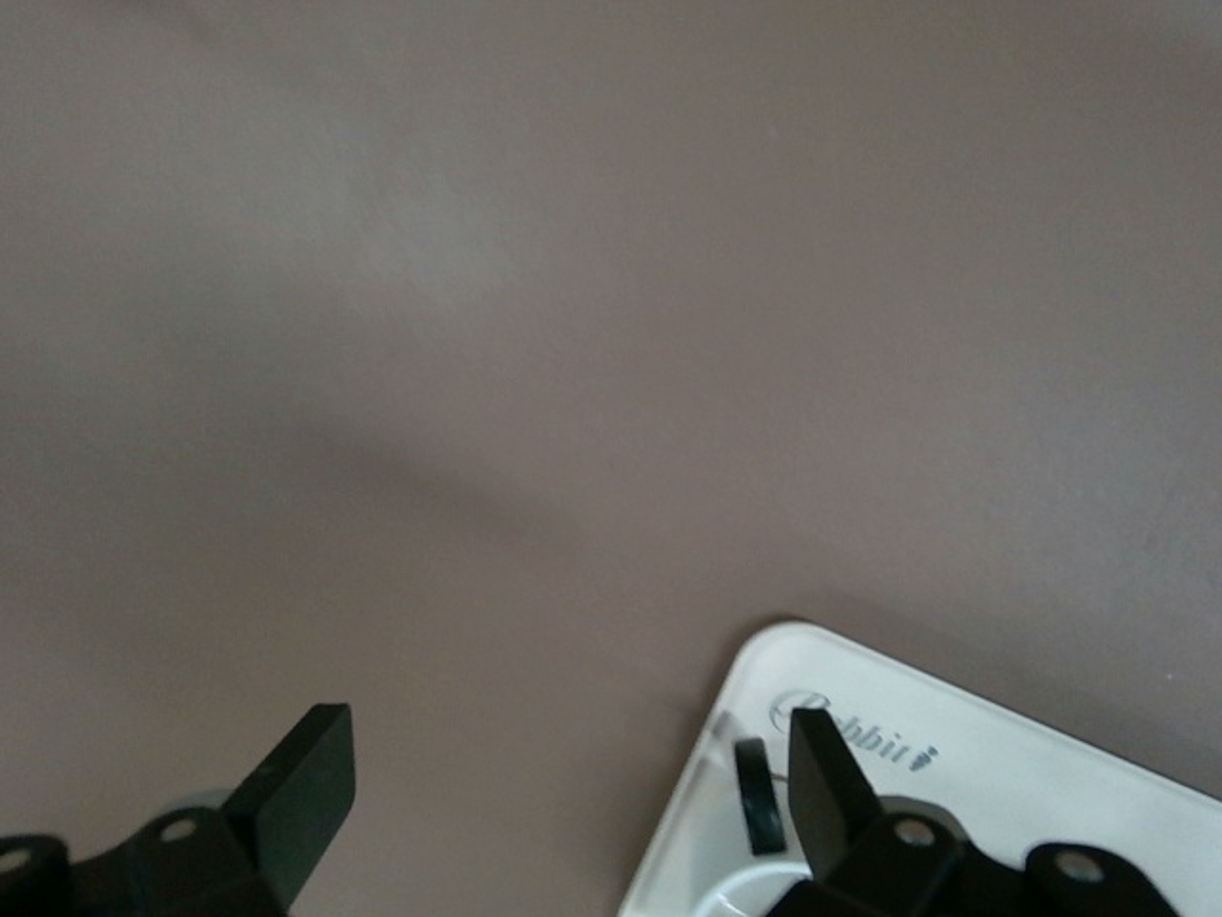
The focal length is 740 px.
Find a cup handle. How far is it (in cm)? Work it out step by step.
Position in the image: (762, 793)
Opposite edges: (745, 739), (770, 855)
Size in pixels = sqrt((770 - 745)**2 + (855 - 739)**2) = 119 px
True size ~ 5.2 cm
Depth = focal length * true size / size in pixels = 740 * 5.2 / 119 = 32.3 cm
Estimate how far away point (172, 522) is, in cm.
42.5
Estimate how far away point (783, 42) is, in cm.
37.3
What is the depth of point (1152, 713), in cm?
37.4
